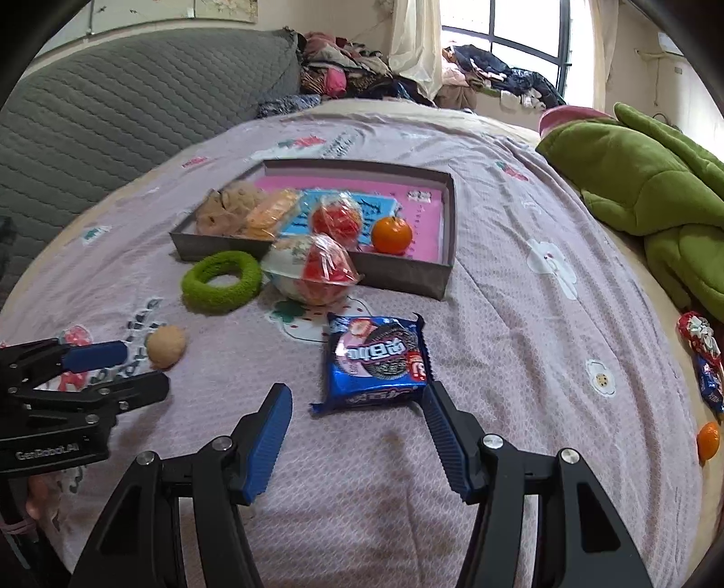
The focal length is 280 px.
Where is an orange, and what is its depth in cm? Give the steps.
Position in the image: (390, 235)
Edges: (370, 235), (412, 235)
Span in the image = 412 - 370 = 42 px
Actual span: about 3.8 cm
Distance = focal length * actual span / span in the image = 280 * 3.8 / 42 = 25.3 cm
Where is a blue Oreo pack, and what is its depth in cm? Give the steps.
Position in the image: (378, 360)
Edges: (325, 363), (427, 349)
Span in the image = sqrt((427 - 325)^2 + (363 - 349)^2) = 103 px
Actual span: about 6.1 cm
Distance = focal length * actual span / span in the image = 280 * 6.1 / 103 = 16.6 cm
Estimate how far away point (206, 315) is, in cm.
20.0
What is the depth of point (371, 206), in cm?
32.2
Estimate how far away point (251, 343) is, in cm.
18.0
